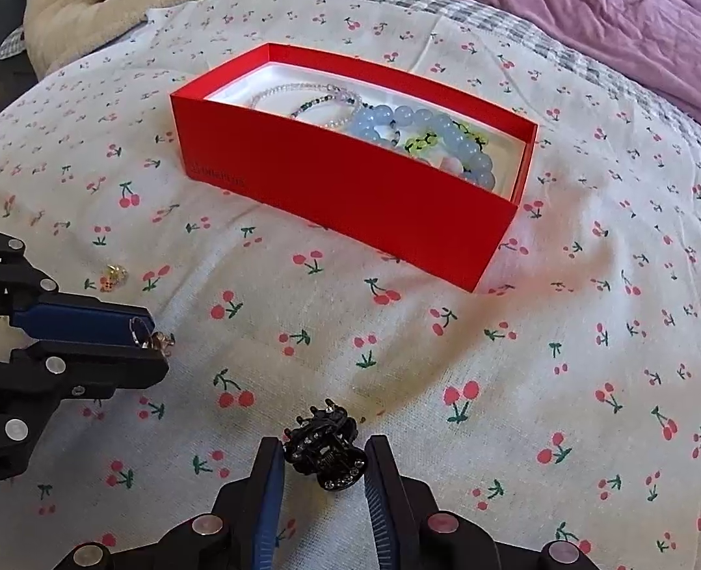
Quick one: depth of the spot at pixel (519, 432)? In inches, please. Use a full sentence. Relative to the camera, the spot at pixel (519, 432) sits at a depth of 5.2 in.
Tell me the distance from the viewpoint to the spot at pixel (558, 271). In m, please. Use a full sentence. The spot at pixel (558, 271) lies at roughly 0.192 m from the camera.
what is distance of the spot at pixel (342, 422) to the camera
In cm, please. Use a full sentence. From where the picture was taken, the spot at pixel (342, 422) is about 11.4 cm away.
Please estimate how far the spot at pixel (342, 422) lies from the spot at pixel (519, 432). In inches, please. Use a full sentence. Measured point to point, the spot at pixel (342, 422) and the spot at pixel (519, 432) are 2.8 in apart.
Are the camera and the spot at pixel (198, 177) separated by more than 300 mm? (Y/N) N
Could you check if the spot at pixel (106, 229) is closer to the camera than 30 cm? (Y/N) Y
